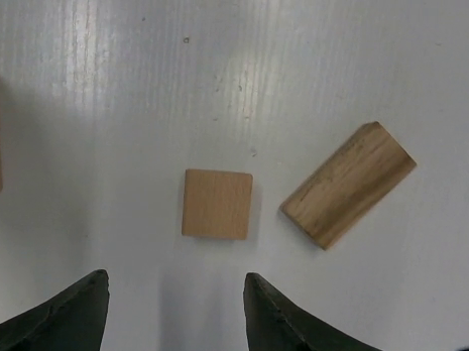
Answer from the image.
(1) What is the maximum extent of the longer block near (372,163)? Answer in a sentence.
Solution: Lengthwise, the longer block near (372,163) comes in at around 0.059 m.
(2) I need the width of the longer block near (372,163). Answer in a sentence.
Solution: Edge to edge, the longer block near (372,163) spans 0.031 m.
(3) Tell me the width of the small cube near (217,204) in the real world. Answer in a sentence.
Solution: The width of the small cube near (217,204) is 0.029 m.
